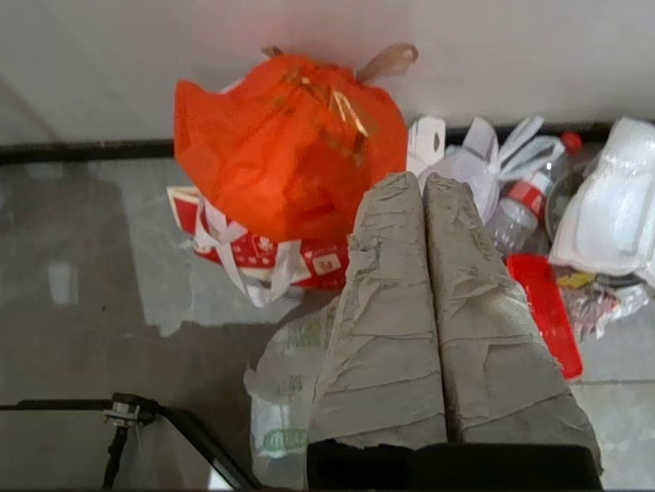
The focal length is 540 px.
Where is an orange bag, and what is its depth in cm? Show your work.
Pixel: (289, 140)
Endpoints: (175, 148), (406, 140)
Size in pixels = √((406 - 175)² + (148 - 140)²) = 231 px
True size ≈ 23.7 cm
Distance from the camera = focal length × true size / size in pixels = 540 × 23.7 / 231 = 55.4 cm
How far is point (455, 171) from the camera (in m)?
0.71
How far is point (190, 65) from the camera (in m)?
0.64
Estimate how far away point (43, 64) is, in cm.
62.7
